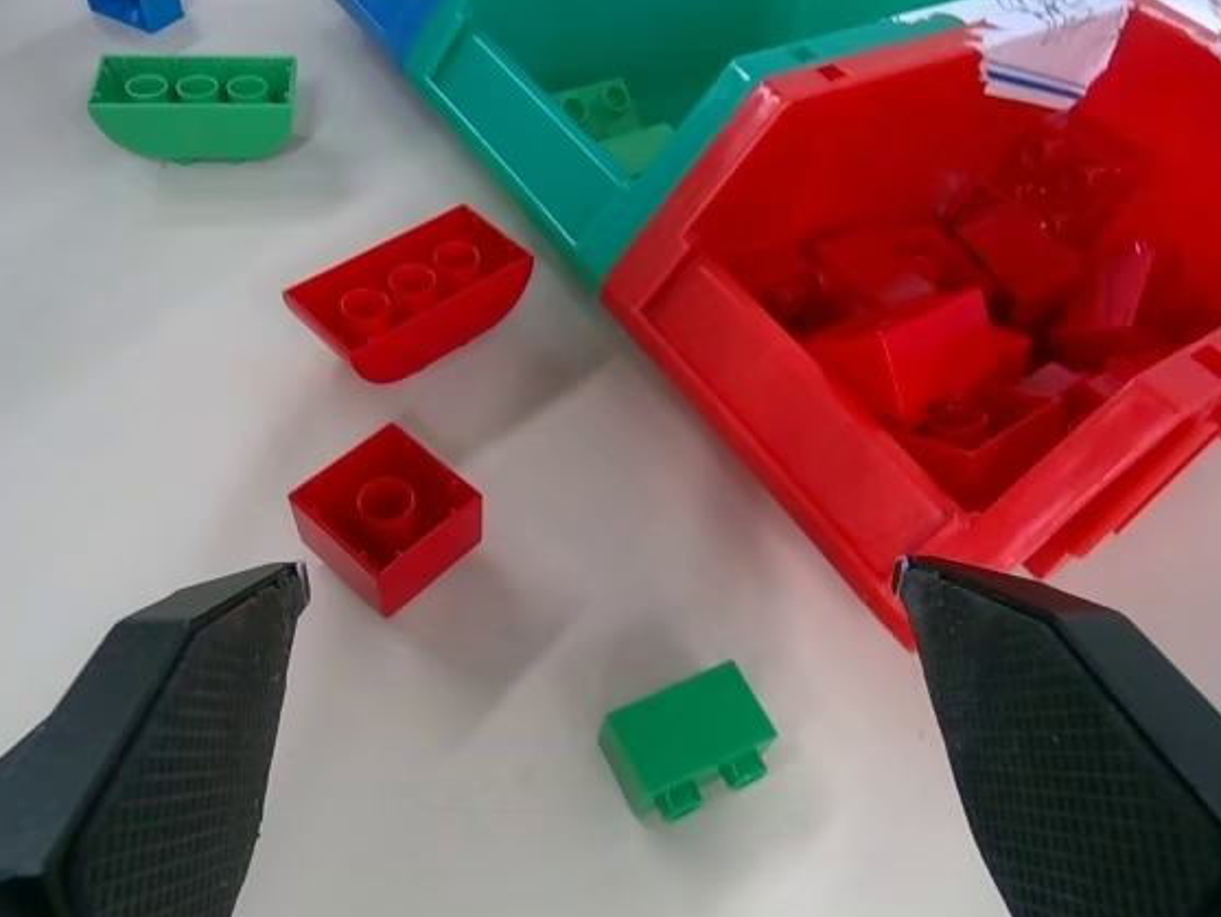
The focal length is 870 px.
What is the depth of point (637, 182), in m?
0.217
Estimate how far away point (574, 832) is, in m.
0.179
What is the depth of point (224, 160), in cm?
27.7
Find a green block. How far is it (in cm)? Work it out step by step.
Location: (171, 108)
Opposite edges: (90, 107), (294, 110)
Size in the image = sqrt((294 - 90)^2 + (110 - 107)^2) = 204 px
True size: about 5.5 cm
Depth = focal length * true size / size in the image = 870 * 5.5 / 204 = 23.5 cm
